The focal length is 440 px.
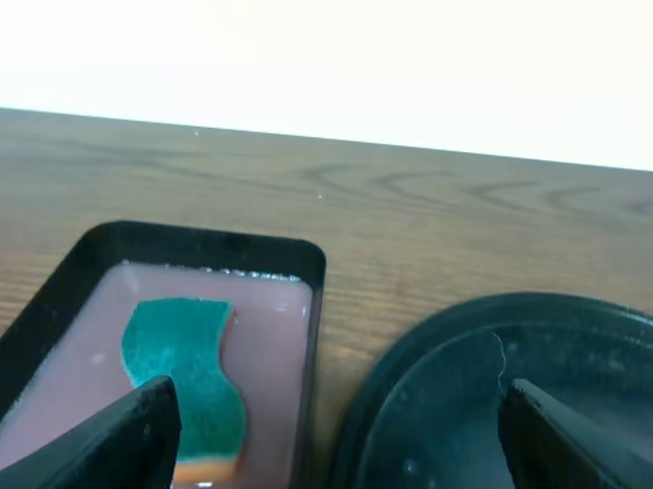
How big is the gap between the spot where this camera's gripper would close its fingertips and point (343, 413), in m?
0.207

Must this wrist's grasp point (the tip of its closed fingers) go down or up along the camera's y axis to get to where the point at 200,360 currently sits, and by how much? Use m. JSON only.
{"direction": "down", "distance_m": 0.038}

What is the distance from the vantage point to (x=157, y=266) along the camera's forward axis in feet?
1.220

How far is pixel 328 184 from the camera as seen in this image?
49.8 cm

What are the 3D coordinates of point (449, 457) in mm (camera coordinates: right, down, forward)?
(75, 130, 266)

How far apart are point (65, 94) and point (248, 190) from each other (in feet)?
0.954

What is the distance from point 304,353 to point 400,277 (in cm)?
12.1

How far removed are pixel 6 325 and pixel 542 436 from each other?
1.189 feet

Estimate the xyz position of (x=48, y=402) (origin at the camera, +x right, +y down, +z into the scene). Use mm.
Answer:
(-171, 98, 275)

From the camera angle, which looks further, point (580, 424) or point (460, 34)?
point (460, 34)

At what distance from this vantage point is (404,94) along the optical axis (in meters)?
0.540

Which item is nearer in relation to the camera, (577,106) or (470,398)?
(470,398)

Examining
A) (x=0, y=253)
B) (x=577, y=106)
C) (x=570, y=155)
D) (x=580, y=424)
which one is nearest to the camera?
(x=580, y=424)

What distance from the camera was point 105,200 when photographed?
44.4cm

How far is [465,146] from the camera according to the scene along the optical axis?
0.582 meters

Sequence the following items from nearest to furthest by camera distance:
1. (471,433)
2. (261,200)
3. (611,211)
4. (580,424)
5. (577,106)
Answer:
(580,424), (471,433), (261,200), (611,211), (577,106)

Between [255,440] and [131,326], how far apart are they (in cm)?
10.9

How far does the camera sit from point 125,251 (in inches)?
14.45

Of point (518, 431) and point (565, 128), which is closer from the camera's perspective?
point (518, 431)

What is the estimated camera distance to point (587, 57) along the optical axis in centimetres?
50.6

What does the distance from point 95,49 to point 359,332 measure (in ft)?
1.500

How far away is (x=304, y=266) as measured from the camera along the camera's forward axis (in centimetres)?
36.1

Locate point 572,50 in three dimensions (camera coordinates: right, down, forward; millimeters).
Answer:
(286, -226, 502)

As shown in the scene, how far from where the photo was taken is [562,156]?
0.587 meters

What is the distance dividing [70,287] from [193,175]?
20.5 centimetres

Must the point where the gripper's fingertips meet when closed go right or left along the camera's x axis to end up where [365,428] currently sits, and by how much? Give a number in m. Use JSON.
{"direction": "right", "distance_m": 0.022}

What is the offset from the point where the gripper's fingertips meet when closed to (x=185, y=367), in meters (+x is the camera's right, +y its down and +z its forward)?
(-0.087, 0.040, 0.173)
